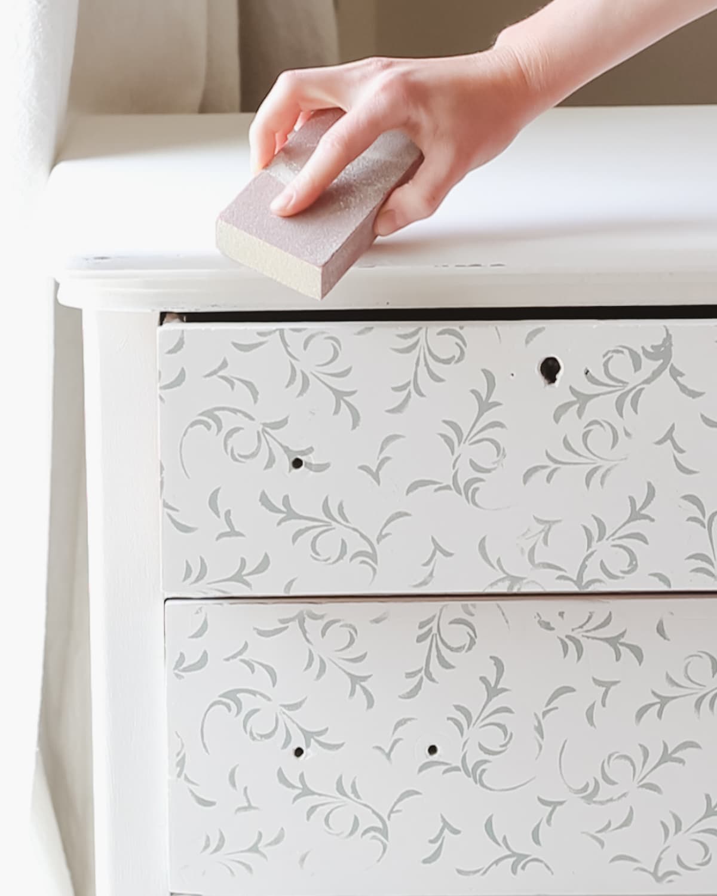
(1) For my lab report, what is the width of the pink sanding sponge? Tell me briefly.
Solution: Roughly 5.7 centimeters.
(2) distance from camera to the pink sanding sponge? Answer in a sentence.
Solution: Its depth is about 75.9 centimeters.
